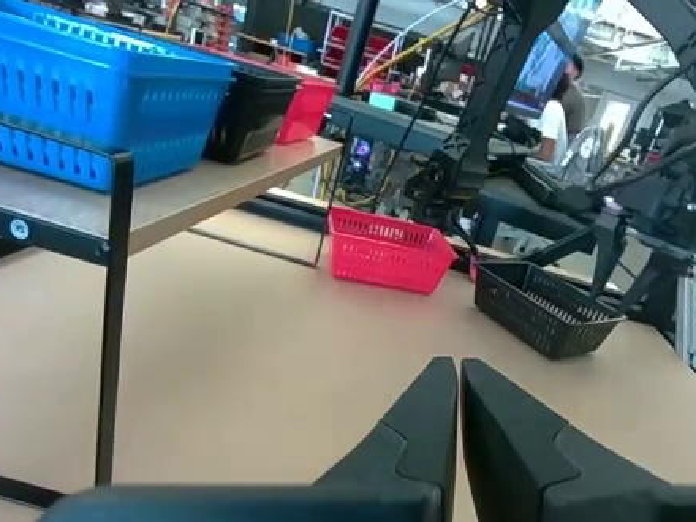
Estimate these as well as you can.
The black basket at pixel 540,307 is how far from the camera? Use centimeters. The camera is 56 cm from the black basket at pixel 540,307.
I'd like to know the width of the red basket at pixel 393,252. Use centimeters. Just about 14 cm.
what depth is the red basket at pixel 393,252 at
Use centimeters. Looks like 61 cm.
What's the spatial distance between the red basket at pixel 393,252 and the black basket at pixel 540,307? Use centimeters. Straight line: 18 cm.
